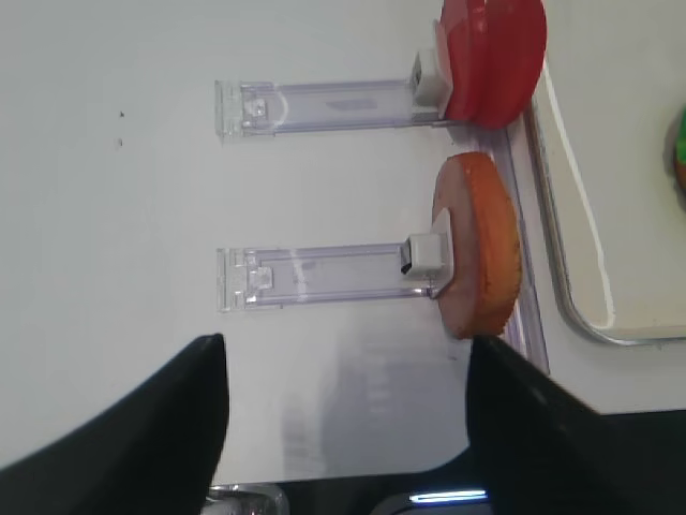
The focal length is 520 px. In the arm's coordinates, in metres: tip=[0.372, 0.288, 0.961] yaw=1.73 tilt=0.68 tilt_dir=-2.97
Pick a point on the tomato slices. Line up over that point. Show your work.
Tomato slices: pixel (492, 59)
Spot straight below the gripper: (346, 382)
Gap right in the picture ~ 0.079 m
Gap up in the picture ~ 0.163 m
Picture right, in the arm's axes = (cos(yaw), sin(yaw)) = (cos(1.73), sin(1.73)) = (-0.159, 0.987)
Picture up, in the arm's axes = (-sin(yaw), cos(yaw)) = (-0.987, -0.159)
Move = gap right * picture right + gap up * picture up = 0.079 * (-0.159, 0.987) + 0.163 * (-0.987, -0.159) = (-0.173, 0.052) m
New position = tip + move = (0.372, 0.288) + (-0.173, 0.052) = (0.199, 0.340) m
Distance to move = sqrt((-0.173)**2 + 0.052**2) = 0.181 m
Lined up before the move (within 0.02 m)? 0.181 >= 0.02, so no
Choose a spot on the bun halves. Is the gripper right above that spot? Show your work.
Bun halves: pixel (481, 243)
Spot straight below the gripper: (346, 382)
Gap right in the picture ~ 0.057 m
Gap up in the picture ~ 0.054 m
Picture right, in the arm's axes = (cos(yaw), sin(yaw)) = (cos(1.73), sin(1.73)) = (-0.159, 0.987)
Picture up, in the arm's axes = (-sin(yaw), cos(yaw)) = (-0.987, -0.159)
Move = gap right * picture right + gap up * picture up = 0.057 * (-0.159, 0.987) + 0.054 * (-0.987, -0.159) = (-0.062, 0.048) m
New position = tip + move = (0.372, 0.288) + (-0.062, 0.048) = (0.310, 0.336) m
Distance to move = sqrt((-0.062)**2 + 0.048**2) = 0.078 m
Lined up (within 0.02 m)? 0.078 >= 0.02, so no
